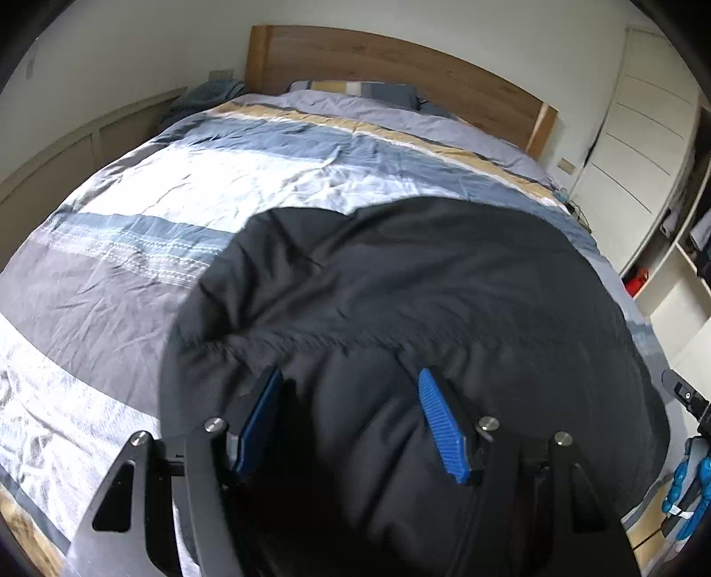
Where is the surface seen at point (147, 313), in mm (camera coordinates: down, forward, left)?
(16, 224, 211)

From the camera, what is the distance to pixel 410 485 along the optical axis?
0.305ft

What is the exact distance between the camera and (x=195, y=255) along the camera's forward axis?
0.290m

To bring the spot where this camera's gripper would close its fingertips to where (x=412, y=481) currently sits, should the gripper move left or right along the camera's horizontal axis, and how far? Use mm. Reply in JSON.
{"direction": "right", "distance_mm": 26}

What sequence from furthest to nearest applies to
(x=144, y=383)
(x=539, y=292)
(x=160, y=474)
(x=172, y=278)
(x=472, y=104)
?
(x=472, y=104) → (x=172, y=278) → (x=144, y=383) → (x=539, y=292) → (x=160, y=474)

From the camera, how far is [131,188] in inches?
14.31

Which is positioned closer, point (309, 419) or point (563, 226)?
point (309, 419)

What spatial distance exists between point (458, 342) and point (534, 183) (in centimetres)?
133.0

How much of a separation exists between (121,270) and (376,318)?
1.027 feet

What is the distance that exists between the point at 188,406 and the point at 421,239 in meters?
0.187

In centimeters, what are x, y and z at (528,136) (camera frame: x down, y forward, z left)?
(-99.4, 119.7, -109.2)

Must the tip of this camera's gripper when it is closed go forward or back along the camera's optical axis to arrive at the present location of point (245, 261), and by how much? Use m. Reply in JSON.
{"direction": "forward", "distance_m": 0.053}

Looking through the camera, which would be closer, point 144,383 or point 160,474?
point 160,474

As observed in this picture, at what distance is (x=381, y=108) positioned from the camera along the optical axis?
1.002m

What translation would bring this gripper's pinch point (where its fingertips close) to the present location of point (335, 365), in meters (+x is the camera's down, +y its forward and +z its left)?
(-0.001, 0.002, 0.008)

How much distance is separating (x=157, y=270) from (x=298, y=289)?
0.714 ft

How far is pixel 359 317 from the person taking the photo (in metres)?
0.153

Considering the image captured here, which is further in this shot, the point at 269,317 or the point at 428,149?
the point at 428,149

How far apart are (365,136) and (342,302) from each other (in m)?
0.785

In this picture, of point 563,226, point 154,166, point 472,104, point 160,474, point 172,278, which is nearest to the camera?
point 160,474

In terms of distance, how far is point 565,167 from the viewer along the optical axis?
4.373 ft

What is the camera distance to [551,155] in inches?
51.14

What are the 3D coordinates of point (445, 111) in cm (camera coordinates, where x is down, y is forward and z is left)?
(-99.2, 114.0, -50.3)

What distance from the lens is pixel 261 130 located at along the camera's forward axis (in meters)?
0.658

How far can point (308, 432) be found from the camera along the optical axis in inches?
4.30

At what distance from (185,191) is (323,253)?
13.95 inches

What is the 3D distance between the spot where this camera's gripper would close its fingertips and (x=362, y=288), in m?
0.053
